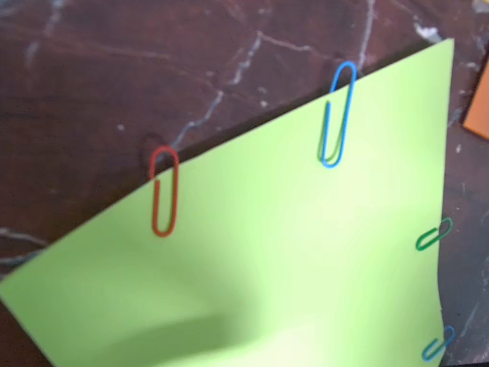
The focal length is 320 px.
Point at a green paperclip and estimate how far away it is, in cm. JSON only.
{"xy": [419, 246], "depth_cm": 13.8}
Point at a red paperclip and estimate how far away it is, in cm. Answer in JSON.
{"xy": [162, 234], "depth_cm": 8.8}
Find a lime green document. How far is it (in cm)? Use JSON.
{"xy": [281, 306], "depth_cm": 11.4}
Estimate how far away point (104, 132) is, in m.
0.075
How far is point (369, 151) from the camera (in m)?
0.110
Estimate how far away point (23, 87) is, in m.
0.066
